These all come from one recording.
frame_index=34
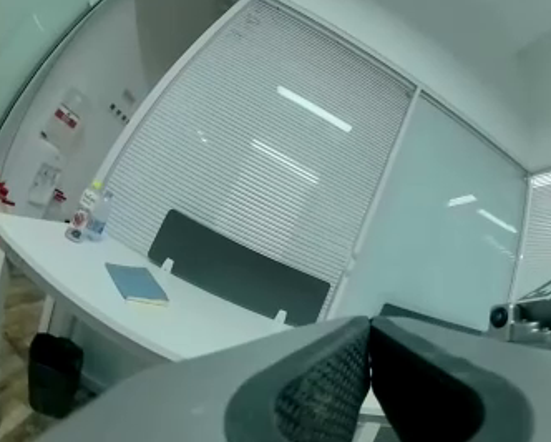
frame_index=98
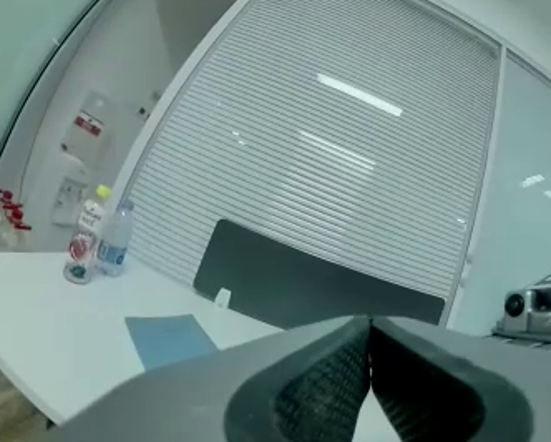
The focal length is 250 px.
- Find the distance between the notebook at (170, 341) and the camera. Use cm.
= 48
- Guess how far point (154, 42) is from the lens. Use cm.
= 191
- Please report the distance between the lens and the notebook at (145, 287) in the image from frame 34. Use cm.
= 81
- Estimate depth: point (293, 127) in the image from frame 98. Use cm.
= 86
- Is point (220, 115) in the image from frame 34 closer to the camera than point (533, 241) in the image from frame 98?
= no
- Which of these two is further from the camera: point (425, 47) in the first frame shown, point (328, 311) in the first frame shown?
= point (425, 47) in the first frame shown
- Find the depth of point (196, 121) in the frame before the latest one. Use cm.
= 124
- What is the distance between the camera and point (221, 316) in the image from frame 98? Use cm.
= 72
